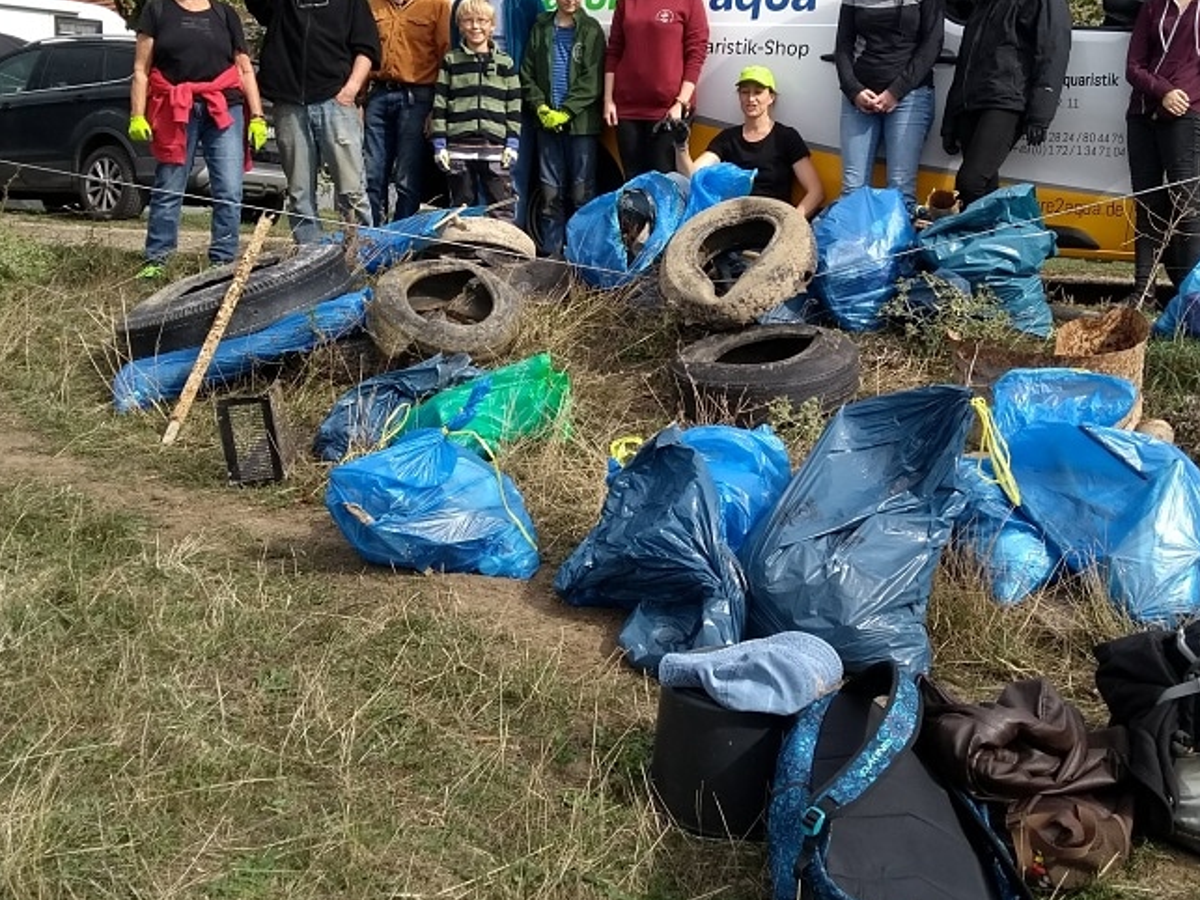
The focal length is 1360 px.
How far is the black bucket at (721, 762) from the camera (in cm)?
270.5
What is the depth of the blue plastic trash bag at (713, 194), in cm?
641.8
